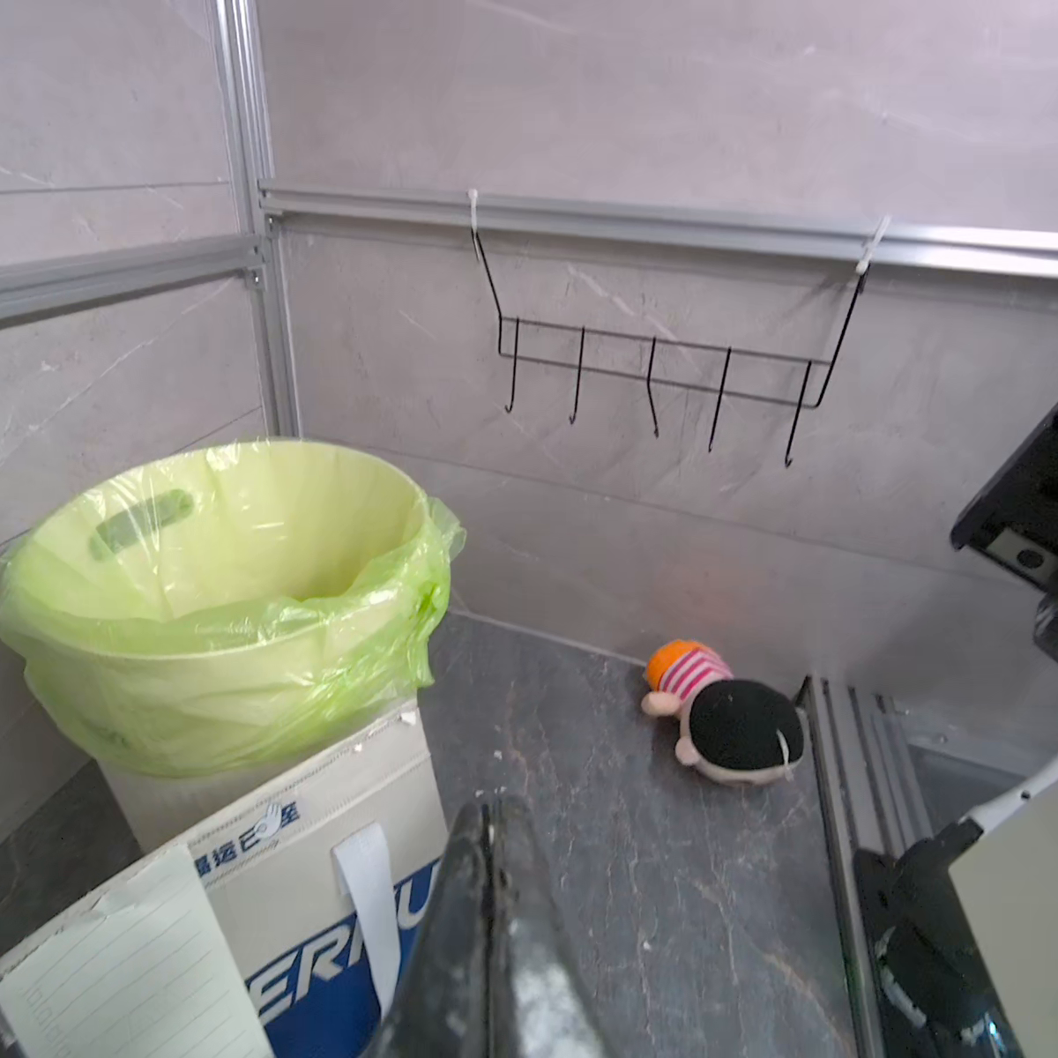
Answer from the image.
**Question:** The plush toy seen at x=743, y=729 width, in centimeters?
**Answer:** About 9.7 cm

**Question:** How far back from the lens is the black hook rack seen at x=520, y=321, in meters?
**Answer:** About 0.678 m

